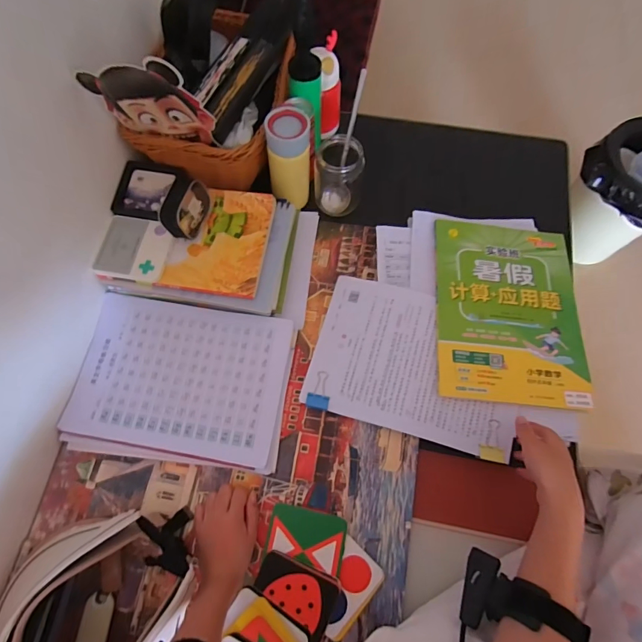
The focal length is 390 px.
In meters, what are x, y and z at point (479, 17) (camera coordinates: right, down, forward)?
(0.535, -1.026, 1.381)

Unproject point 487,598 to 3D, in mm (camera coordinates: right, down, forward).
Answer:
(163, 273, 377)

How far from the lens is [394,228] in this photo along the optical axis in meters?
0.646

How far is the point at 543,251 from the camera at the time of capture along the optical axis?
63.0 centimetres

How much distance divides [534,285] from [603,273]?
62.9 centimetres

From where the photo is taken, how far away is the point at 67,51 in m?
0.457

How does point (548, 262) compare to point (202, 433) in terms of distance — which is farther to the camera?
point (548, 262)

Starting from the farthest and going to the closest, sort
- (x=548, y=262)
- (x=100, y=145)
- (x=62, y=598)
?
1. (x=548, y=262)
2. (x=100, y=145)
3. (x=62, y=598)

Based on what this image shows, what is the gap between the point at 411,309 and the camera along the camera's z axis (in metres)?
0.590

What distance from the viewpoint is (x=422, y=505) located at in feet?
1.665

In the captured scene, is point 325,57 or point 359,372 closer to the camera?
point 359,372

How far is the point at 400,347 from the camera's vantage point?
1.868ft

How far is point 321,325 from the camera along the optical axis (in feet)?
1.963

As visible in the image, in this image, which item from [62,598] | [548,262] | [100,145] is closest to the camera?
[62,598]

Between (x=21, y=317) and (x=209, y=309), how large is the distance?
0.754 feet

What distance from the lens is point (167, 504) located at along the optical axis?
0.501 metres

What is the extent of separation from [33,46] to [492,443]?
2.327 ft

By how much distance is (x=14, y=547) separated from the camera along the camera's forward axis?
461 millimetres

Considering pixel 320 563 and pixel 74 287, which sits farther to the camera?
pixel 74 287

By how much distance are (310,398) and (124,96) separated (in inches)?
17.95

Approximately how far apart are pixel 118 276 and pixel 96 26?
0.311m

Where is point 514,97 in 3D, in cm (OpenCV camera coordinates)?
(63.4, -73.2, 133.3)

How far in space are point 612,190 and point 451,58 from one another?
905 mm
